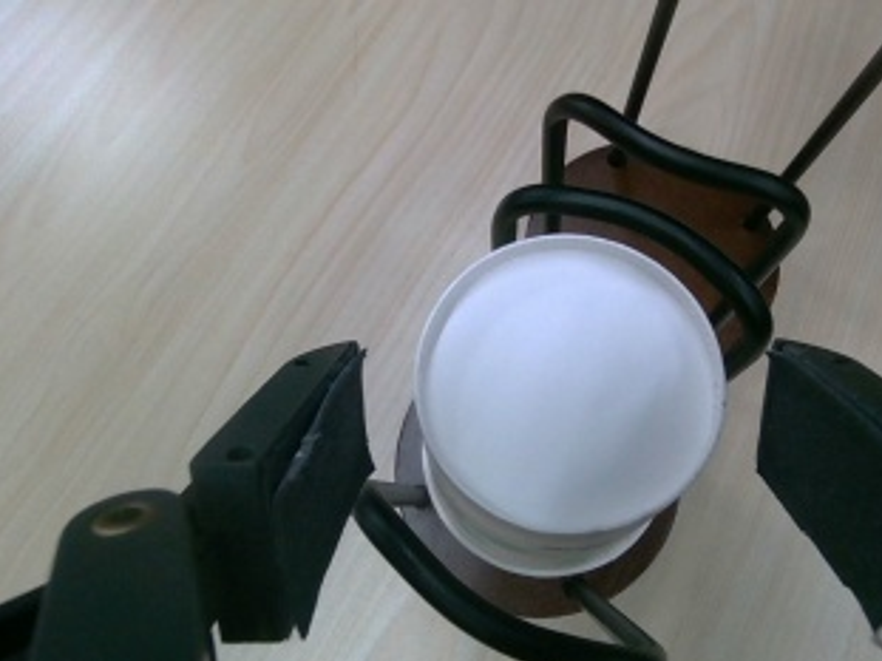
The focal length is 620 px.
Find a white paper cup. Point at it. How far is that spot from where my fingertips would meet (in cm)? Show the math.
Where the fingertips would meet: at (557, 381), depth ≈ 11.4 cm
White paper cup: at (568, 384), depth ≈ 10.8 cm
Ahead = object depth − fingertip depth = 10.8 − 11.4 = -0.6 cm
Right of the fingertips ≈ 0.1 cm
Down from the fingertips ≈ 0.0 cm
Total distance = √(ahead² + right² + down²) = √((-0.6)² + 0.1² + 0.0²) = 0.6 cm
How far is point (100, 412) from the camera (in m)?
0.25
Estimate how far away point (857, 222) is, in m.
0.27
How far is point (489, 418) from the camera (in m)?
0.11
